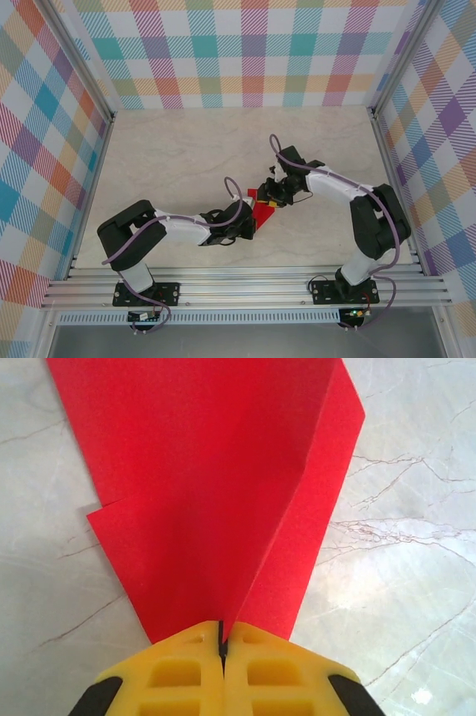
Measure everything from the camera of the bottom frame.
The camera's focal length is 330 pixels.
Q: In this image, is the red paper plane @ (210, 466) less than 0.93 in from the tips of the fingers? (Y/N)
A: N
